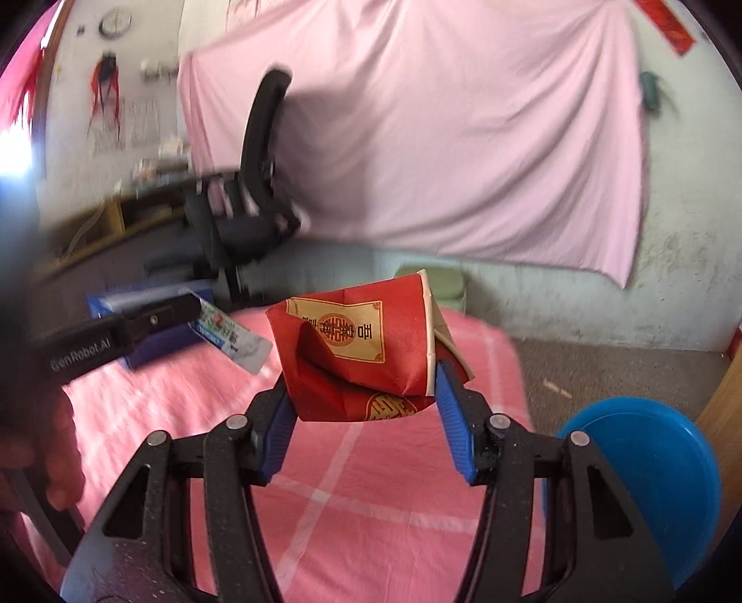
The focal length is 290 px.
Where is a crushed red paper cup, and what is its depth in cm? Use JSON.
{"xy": [359, 352], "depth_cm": 10.9}
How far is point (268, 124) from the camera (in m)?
0.704
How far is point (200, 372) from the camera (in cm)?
23.8
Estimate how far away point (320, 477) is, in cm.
14.8
